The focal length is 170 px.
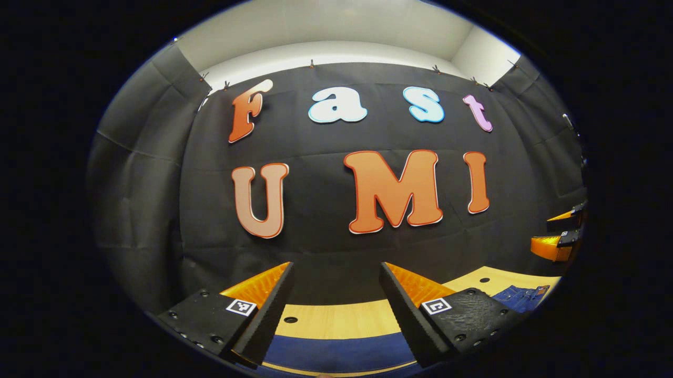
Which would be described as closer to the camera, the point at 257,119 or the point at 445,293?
the point at 445,293

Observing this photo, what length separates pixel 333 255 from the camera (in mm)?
484

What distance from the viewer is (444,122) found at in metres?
0.531

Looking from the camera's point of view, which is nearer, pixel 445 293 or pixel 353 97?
pixel 445 293

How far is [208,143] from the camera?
1.618ft

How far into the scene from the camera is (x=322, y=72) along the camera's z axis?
1.797 feet

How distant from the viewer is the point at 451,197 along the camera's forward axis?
0.505m

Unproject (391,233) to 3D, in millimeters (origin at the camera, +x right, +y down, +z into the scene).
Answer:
(174, 148, 493)

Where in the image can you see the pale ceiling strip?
(326,31)

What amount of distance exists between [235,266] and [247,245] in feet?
0.415

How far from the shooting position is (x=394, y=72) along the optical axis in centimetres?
56.2

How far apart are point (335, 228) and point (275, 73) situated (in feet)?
2.518

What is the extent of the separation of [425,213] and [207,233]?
778 millimetres

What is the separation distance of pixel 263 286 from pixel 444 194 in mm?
600

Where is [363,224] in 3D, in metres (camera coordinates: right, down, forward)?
(0.082, 0.110, 0.487)

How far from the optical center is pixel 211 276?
46.6 cm

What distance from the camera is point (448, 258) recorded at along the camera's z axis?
508 millimetres
